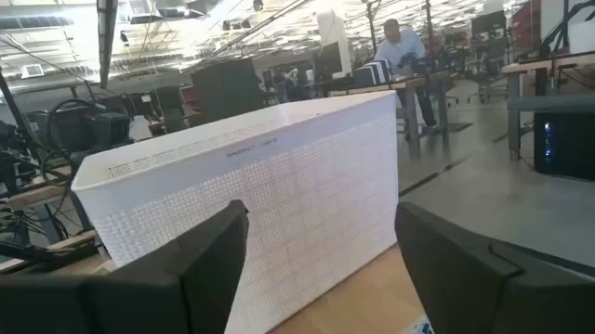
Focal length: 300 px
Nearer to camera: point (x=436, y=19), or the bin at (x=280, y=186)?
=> bin at (x=280, y=186)
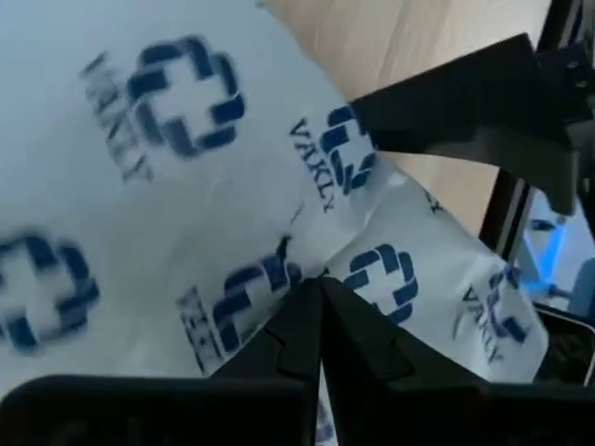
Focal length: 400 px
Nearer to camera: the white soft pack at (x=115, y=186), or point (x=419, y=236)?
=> white soft pack at (x=115, y=186)
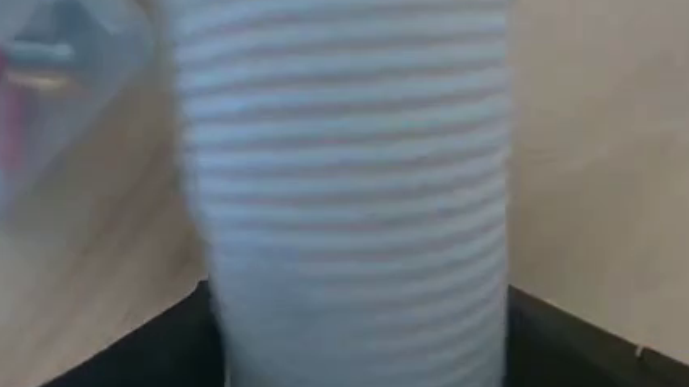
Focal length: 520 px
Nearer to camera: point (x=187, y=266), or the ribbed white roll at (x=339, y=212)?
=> ribbed white roll at (x=339, y=212)
